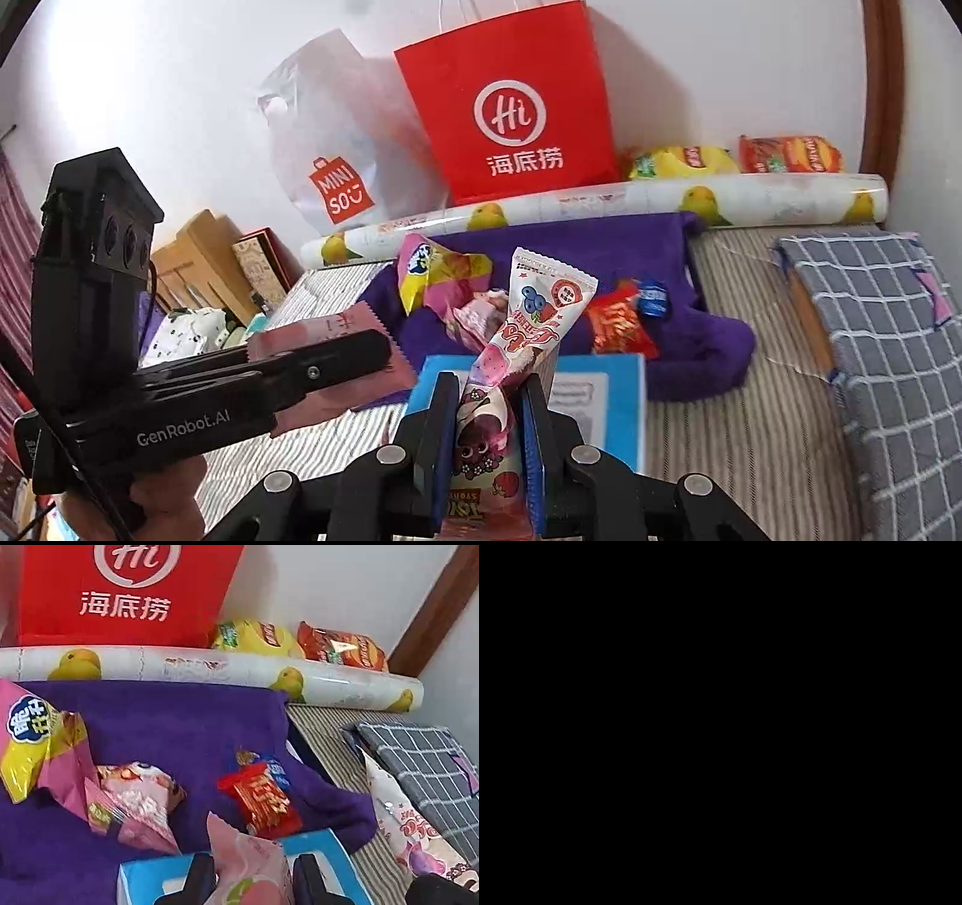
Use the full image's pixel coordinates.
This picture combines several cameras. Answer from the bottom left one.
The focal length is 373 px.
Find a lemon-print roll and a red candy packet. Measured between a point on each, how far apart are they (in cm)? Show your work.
Lemon-print roll: pixel (113, 677), depth ~ 33.6 cm
Red candy packet: pixel (259, 804), depth ~ 30.7 cm
Offset across the image ~ 18.3 cm
Depth offset = 33.6 - 30.7 = 2.9 cm
Straight-line distance = sqrt(offset across the image**2 + depth offset**2) = sqrt(18.3**2 + 2.9**2) = 18.5 cm
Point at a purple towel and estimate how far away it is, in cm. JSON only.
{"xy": [30, 847], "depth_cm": 22.7}
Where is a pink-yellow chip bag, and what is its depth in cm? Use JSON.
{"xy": [41, 742], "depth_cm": 22.8}
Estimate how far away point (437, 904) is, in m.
0.121
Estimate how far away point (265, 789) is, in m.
0.318
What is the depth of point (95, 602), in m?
0.328
